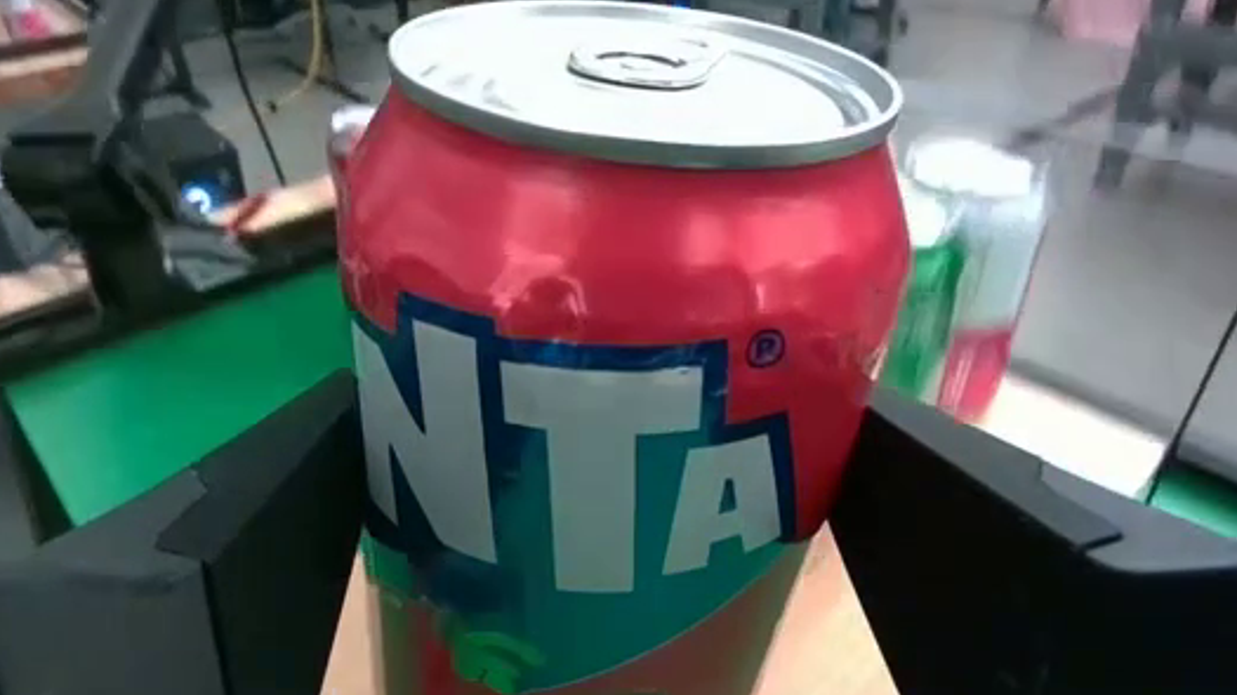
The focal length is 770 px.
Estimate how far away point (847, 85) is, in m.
0.08
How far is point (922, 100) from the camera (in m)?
3.39
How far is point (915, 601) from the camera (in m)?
0.08
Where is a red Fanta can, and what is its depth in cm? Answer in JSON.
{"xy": [625, 352], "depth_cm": 6.6}
